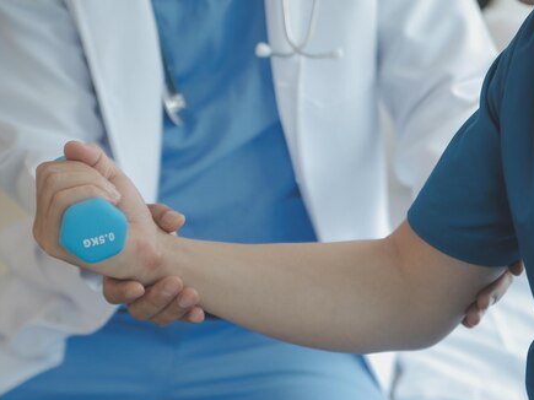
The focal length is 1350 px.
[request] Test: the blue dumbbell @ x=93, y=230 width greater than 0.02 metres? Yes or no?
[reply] Yes.
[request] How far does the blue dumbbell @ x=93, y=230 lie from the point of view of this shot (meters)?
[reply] 1.111 metres.
